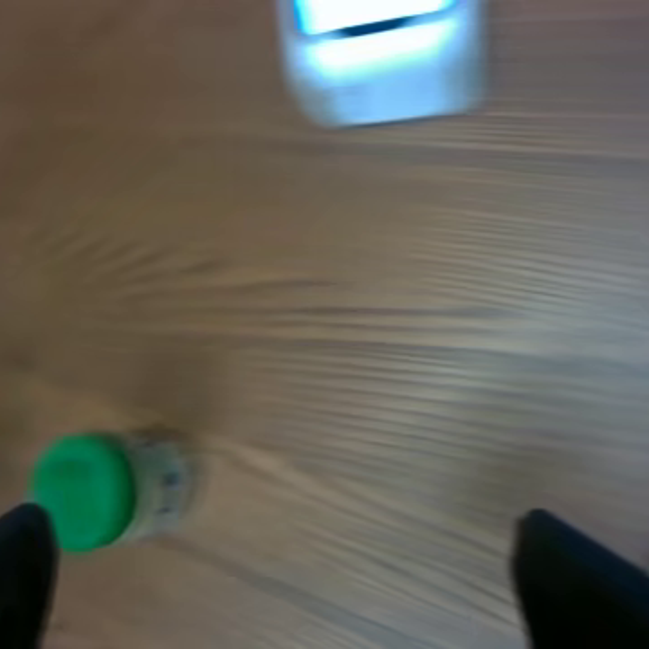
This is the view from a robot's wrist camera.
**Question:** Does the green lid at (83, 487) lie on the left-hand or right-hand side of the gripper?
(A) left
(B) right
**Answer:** A

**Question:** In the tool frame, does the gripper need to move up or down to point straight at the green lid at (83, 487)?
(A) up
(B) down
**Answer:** B

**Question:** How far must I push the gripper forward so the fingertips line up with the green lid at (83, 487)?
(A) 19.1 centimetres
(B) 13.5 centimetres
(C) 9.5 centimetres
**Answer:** A

